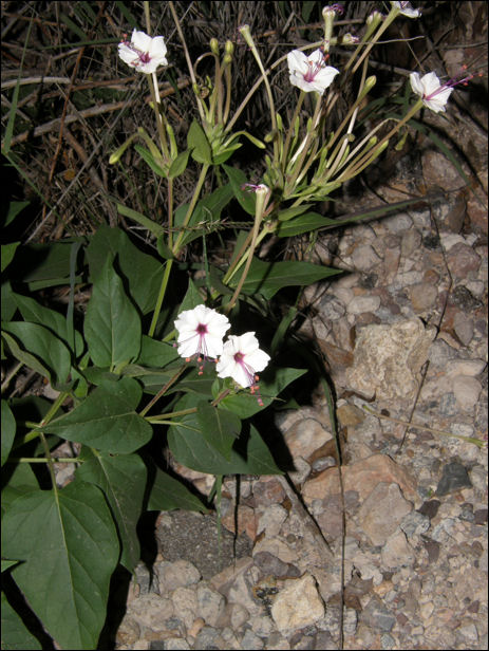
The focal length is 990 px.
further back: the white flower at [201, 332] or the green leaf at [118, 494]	the green leaf
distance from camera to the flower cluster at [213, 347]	47.1 centimetres
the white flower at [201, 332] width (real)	2.7 centimetres
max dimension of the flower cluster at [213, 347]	4.8 centimetres
